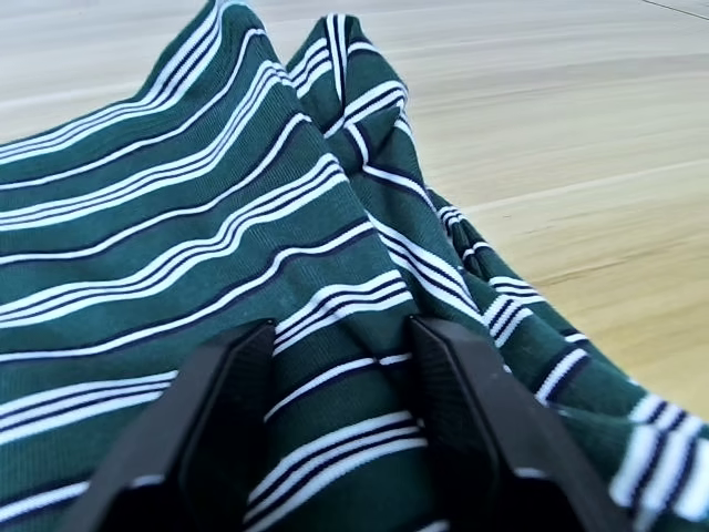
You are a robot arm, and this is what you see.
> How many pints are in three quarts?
Six pints.
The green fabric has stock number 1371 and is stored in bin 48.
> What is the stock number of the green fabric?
The stock number of the green fabric is 1371.
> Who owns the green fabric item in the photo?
Can't tell from the photo.
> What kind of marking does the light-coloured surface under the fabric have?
It has a pale wood-grain pattern.
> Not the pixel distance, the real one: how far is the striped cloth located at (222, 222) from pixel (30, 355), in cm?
The distance is about 6.6 centimeters.
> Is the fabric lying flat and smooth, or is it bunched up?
The fabric is bunched up, with folds and wrinkles.
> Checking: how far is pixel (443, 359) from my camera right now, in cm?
7.1 centimeters or so.
